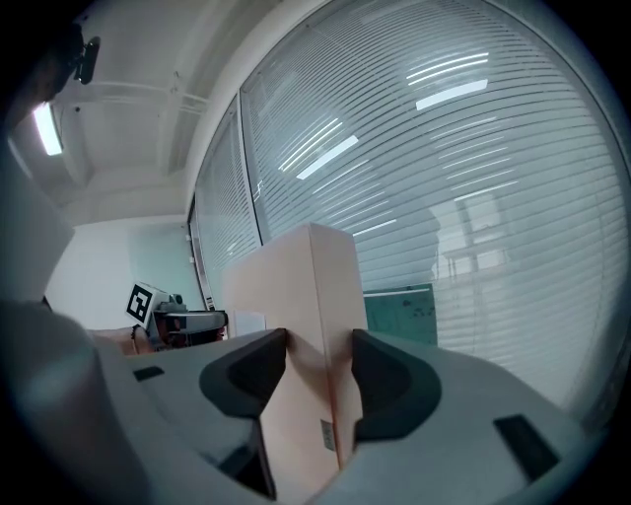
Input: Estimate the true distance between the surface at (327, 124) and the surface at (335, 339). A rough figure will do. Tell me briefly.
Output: Looks like 46 cm.
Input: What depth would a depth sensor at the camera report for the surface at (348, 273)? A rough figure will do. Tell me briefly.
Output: 10 cm or so.
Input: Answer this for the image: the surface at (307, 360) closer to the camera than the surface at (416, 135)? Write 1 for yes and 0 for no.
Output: 1
